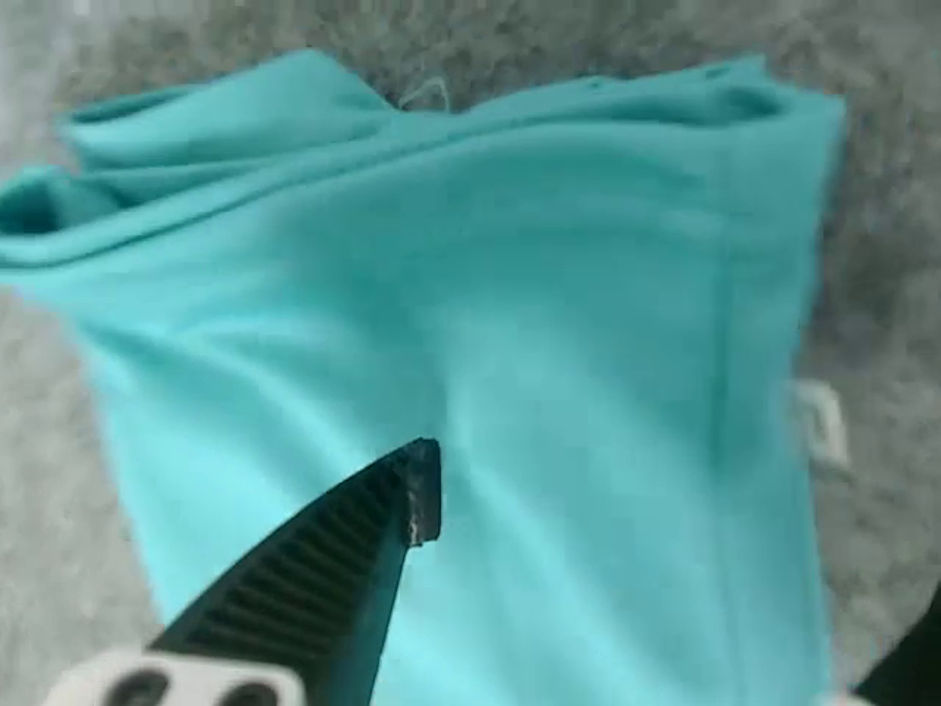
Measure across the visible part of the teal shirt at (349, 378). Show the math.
Physical size ≈ 15.4 cm
Edge pixels: (88, 373), (786, 387)
Size in pixels = √((786 - 88)² + (387 - 373)²) = 698 px
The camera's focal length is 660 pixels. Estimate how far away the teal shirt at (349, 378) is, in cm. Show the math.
Depth = focal length × physical size / size in pixels = 660 × 15.4 / 698 = 14.6 cm
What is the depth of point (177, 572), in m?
0.162
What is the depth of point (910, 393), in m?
0.135
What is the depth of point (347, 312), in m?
0.138
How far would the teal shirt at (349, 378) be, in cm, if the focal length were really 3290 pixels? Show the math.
Depth = focal length × physical size / size in pixels = 3290 × 15.4 / 698 = 72.6 cm
